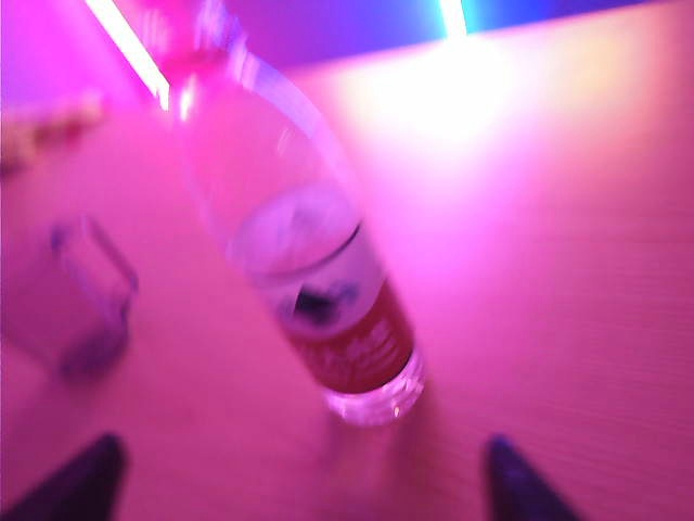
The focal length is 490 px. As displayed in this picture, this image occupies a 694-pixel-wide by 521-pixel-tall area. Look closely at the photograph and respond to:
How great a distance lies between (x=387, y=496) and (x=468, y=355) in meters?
0.093

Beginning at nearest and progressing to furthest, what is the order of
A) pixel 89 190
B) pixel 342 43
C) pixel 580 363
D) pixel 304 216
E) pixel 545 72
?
pixel 304 216
pixel 580 363
pixel 545 72
pixel 89 190
pixel 342 43

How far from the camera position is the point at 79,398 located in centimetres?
38.4

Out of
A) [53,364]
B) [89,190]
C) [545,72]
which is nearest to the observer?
[53,364]

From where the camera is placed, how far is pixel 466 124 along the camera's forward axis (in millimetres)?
497

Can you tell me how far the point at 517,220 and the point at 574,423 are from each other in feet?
0.543

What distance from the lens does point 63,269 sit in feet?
1.142

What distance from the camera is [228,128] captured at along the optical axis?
177 millimetres

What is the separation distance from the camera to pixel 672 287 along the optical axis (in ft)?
0.926

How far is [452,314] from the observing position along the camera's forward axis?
1.059ft

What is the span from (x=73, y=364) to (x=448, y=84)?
1.572ft

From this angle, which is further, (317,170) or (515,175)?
(515,175)

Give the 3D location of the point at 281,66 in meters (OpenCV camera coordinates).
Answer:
(-0.328, -0.876, 2.256)

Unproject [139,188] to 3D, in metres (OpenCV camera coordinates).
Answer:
(-0.293, -0.097, 0.678)

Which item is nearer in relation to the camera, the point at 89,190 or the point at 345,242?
the point at 345,242

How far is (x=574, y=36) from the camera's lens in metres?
0.559

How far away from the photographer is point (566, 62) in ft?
1.705

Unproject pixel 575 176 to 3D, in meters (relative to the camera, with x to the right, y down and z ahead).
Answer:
(0.171, -0.064, 0.382)

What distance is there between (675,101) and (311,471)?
1.320 feet

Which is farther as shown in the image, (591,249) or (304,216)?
(591,249)

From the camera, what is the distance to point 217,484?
11.25 inches

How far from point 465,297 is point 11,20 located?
227.4 centimetres

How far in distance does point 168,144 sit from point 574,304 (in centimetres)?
66.3
